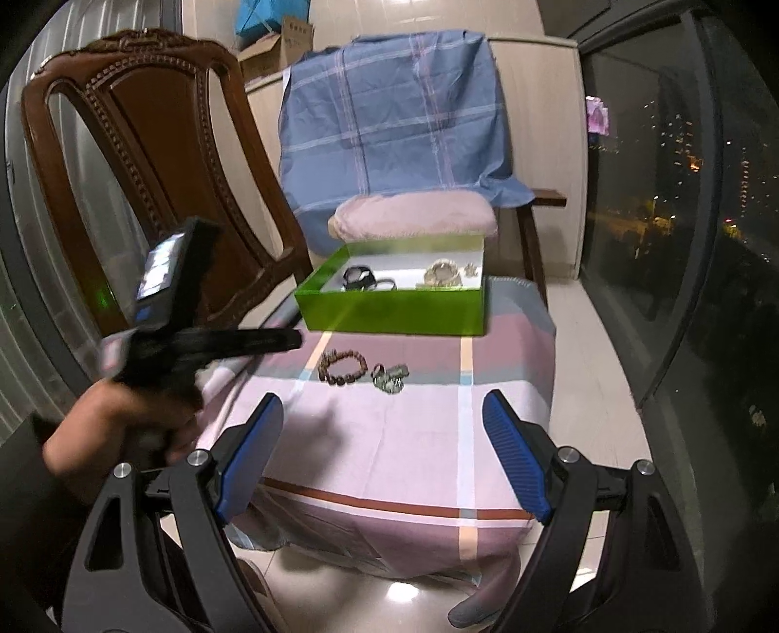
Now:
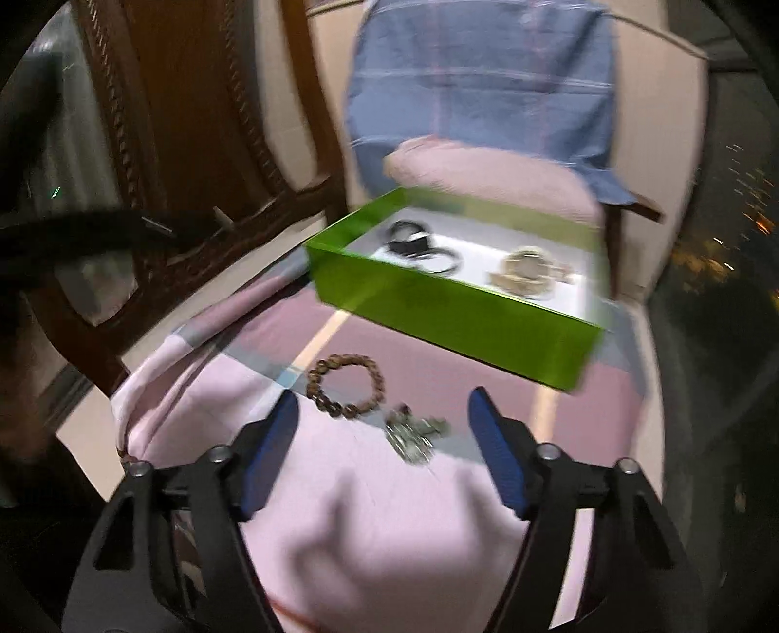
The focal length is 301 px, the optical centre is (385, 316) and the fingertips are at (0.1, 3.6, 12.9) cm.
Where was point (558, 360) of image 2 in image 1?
[470, 319]
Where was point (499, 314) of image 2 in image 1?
[428, 306]
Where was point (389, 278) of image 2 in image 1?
[352, 304]
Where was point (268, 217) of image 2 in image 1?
[262, 282]
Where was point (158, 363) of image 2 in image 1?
[212, 388]
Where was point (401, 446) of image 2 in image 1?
[384, 386]
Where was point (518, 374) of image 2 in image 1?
[446, 335]
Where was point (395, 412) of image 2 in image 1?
[375, 370]
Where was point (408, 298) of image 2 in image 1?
[368, 312]
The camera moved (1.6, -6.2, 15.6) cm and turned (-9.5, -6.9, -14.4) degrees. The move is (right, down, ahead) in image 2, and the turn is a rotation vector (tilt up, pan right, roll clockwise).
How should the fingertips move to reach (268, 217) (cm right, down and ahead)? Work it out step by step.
In image 1: (262, 282)
Lens distortion: small
Corrected for the turn = (262, 282) rotated by (9.5, 6.9, 14.4) degrees = (317, 207)
Disparity in x = 317 - 268 = 49 px
Pixels from centre = 317 - 385 = -68 px
Depth = (focal length * move right - pixels from centre * move ahead) / disparity = (301 * 1.6 - (-68) * 15.6) / 49 = (481.6 - (-1060.8)) / 49 = 1542.4 / 49 = 31.5 cm
Right of the camera ≈ -13.5 cm
Down from the camera ≈ -11.3 cm
Offset = (right, down, depth) - fingertips = (-13.5, -11.3, 31.5) - (0.1, 3.6, 12.9) = (-13.6, -14.9, 18.6) cm
Between the fingers? no
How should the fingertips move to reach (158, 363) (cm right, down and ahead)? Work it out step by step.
In image 1: (212, 388)
Lens distortion: too large to triangulate
Depth ≈ 21.5 cm
Right of the camera ≈ -20.8 cm
Down from the camera ≈ 4.3 cm
Offset = (right, down, depth) - fingertips = (-20.8, 4.3, 21.5) - (0.1, 3.6, 12.9) = (-20.9, 0.7, 8.6) cm
Between the fingers? no
